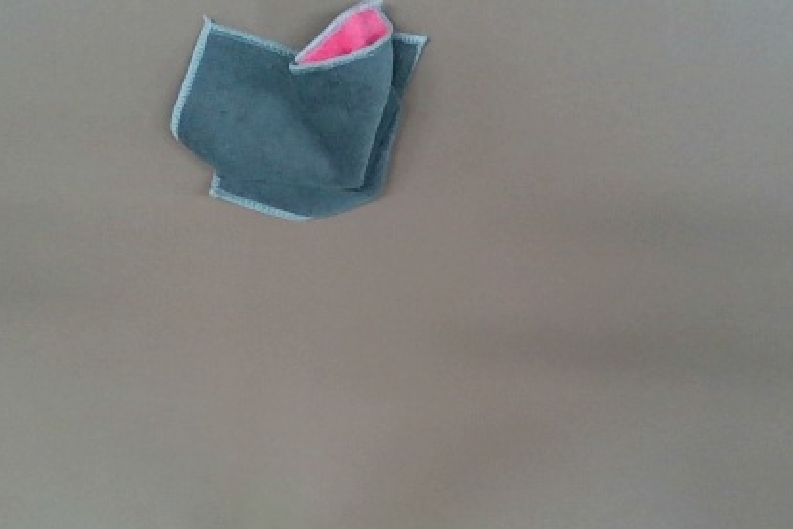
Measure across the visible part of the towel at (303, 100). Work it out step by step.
Physical size ≈ 15.7 cm
Opposite edges: (188, 68), (398, 128)
Size in pixels = √((398 − 188)² + (128 − 68)²) = 218 px
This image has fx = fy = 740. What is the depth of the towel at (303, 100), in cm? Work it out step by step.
Distance = focal length × physical size / size in pixels = 740 × 15.7 / 218 = 53.3 cm
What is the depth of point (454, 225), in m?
0.584
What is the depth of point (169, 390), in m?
0.643
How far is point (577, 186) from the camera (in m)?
0.571
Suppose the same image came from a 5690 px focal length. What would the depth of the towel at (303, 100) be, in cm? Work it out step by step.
Distance = focal length × physical size / size in pixels = 5690 × 15.7 / 218 = 409.8 cm
